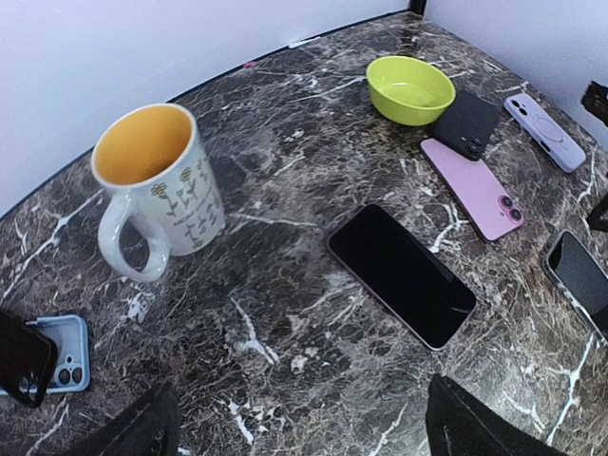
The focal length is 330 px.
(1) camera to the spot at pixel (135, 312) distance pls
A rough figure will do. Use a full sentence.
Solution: The spot at pixel (135, 312) is at a depth of 11 inches.
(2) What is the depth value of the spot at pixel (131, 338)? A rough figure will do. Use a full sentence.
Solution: Along the camera's viewing axis, the spot at pixel (131, 338) is 10 inches out.
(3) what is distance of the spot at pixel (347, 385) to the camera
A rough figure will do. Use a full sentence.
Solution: The z-distance from the camera to the spot at pixel (347, 385) is 10 inches.
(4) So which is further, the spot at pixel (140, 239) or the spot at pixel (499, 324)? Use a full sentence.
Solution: Comparing the spot at pixel (499, 324) and the spot at pixel (140, 239), the more distant object is the spot at pixel (140, 239).
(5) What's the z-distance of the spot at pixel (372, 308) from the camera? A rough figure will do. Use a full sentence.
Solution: The depth of the spot at pixel (372, 308) is 11 inches.
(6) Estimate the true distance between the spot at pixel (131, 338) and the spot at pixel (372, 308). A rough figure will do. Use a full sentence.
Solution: The distance separating the spot at pixel (131, 338) and the spot at pixel (372, 308) is roughly 9 inches.
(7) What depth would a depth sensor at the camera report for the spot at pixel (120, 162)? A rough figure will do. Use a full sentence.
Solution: From the lens, the spot at pixel (120, 162) is about 10 inches away.
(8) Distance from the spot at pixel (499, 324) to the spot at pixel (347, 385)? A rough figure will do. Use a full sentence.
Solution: The vector from the spot at pixel (347, 385) to the spot at pixel (499, 324) has a length of 6 inches.
